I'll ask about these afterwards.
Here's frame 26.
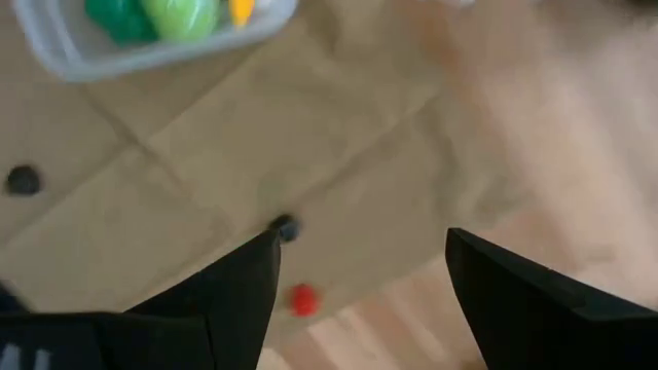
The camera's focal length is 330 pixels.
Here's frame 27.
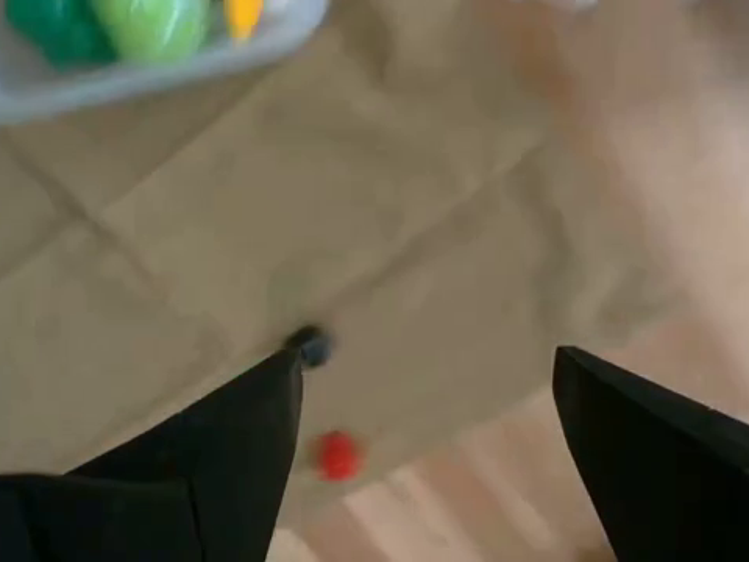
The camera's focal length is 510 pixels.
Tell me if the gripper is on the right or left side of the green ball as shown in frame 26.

right

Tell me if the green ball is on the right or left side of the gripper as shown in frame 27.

left

